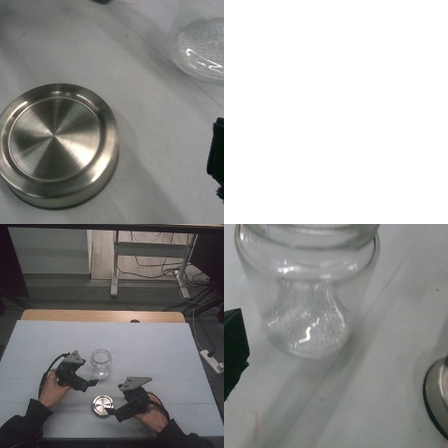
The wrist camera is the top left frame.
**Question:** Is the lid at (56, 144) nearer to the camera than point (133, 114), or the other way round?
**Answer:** The lid at (56, 144)

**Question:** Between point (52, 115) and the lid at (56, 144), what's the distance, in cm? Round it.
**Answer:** 2 centimetres

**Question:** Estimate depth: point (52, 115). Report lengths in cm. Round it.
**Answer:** 14 centimetres

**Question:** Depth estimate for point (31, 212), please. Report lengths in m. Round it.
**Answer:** 0.13 metres

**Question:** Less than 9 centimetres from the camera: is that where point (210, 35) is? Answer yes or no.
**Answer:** No

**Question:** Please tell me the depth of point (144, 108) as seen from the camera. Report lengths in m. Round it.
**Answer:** 0.17 metres

